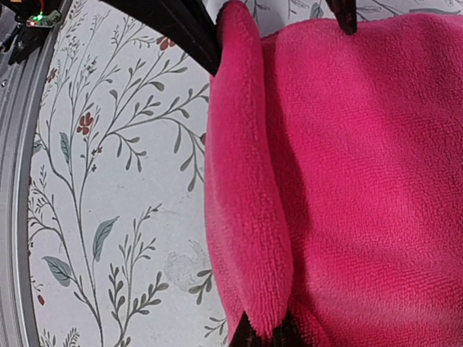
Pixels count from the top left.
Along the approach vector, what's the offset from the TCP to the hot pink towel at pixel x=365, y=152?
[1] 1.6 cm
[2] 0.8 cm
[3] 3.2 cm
[3] 3.2 cm
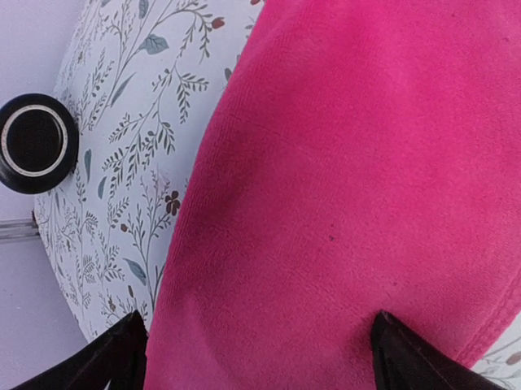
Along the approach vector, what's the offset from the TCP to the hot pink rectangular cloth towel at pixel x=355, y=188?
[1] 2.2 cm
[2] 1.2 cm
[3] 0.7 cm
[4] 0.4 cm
[1] 2.2 cm
